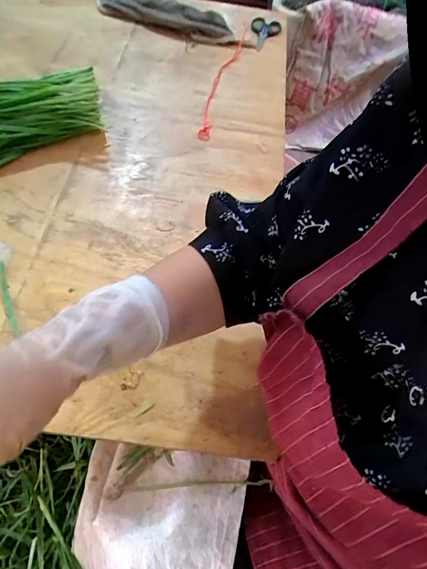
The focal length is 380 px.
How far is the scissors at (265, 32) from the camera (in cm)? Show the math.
Opposite edges: (257, 16), (257, 51)
Actual span parallel to the image plane ≈ 7.2 cm
Span in the image = 51 - 16 = 35 px
Depth = focal length · actual span / span in the image = 380 · 7.2 / 35 = 78.2 cm
